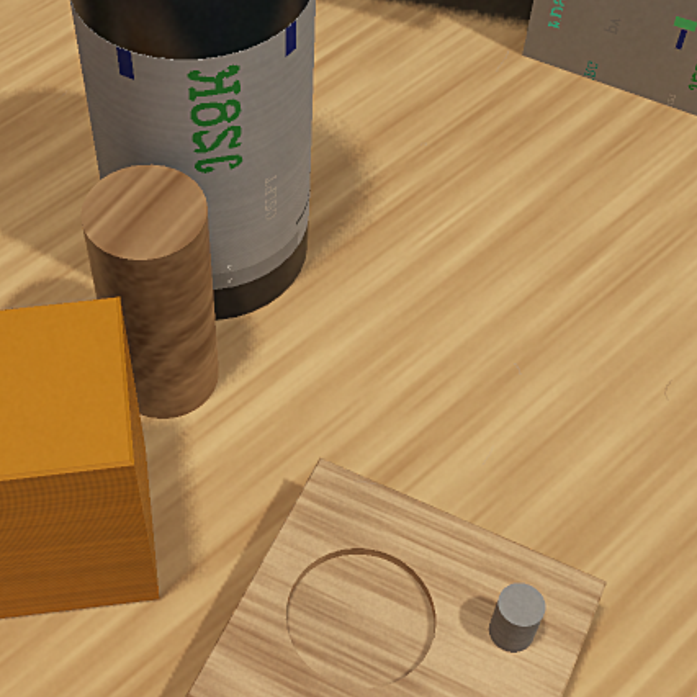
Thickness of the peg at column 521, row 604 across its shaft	1.1 centimetres
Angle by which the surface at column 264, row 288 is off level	90 degrees
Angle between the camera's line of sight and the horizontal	54 degrees
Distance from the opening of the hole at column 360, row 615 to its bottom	0.3 centimetres
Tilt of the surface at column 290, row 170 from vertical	0 degrees
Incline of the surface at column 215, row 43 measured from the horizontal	90 degrees
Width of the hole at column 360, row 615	3.6 centimetres
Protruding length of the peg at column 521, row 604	1.5 centimetres
